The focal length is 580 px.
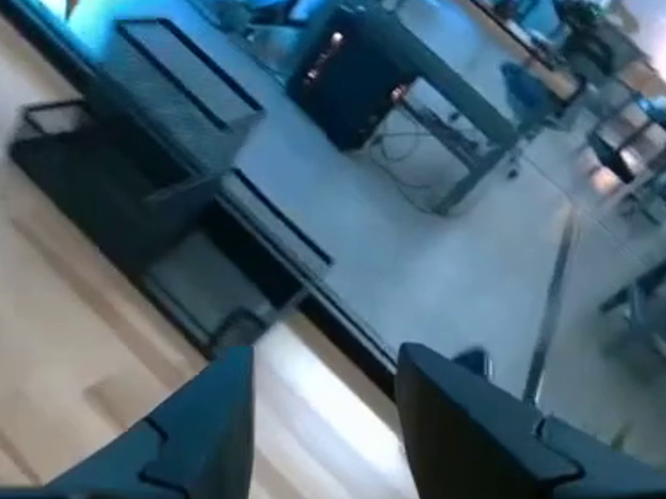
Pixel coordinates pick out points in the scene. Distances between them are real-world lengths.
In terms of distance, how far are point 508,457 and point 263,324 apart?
340 millimetres

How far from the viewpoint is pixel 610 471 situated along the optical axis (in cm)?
6.4

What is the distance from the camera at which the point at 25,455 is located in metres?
0.248

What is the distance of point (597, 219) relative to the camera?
169.15 inches

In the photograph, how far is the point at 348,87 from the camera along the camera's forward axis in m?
2.819

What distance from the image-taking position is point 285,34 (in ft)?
10.748

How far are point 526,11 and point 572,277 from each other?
4.763ft

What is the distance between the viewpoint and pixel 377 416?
0.415 metres

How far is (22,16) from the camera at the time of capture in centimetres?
45.4

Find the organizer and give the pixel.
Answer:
(146, 144)

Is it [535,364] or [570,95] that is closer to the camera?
[535,364]

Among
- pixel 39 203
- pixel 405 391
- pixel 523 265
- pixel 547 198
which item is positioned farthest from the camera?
pixel 547 198

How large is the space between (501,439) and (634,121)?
4.416m

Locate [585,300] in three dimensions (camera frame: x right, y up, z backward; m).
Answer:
(1.363, -0.284, -3.276)

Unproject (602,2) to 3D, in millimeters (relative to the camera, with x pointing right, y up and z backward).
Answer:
(1316, 1211, -3007)

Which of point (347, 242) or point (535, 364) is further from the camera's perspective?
point (535, 364)

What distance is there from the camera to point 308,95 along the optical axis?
2.890 meters

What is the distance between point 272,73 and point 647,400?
2403 millimetres
